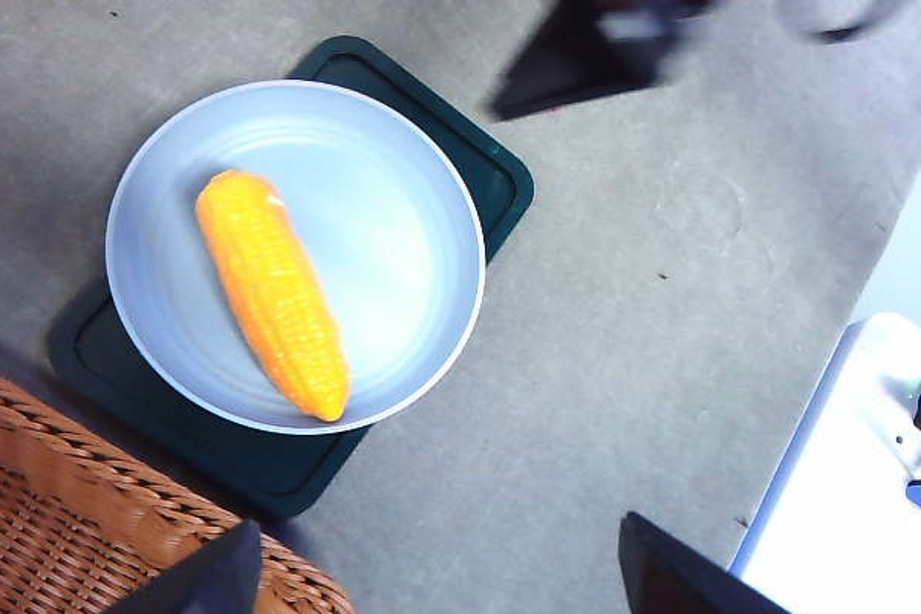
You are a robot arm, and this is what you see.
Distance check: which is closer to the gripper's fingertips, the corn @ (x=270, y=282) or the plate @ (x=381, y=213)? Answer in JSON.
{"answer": "corn"}
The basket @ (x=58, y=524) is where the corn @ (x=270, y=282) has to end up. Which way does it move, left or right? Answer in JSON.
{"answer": "left"}
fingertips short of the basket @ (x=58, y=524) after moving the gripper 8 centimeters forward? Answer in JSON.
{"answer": true}
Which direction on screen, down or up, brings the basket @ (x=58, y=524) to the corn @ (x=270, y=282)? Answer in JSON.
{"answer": "up"}
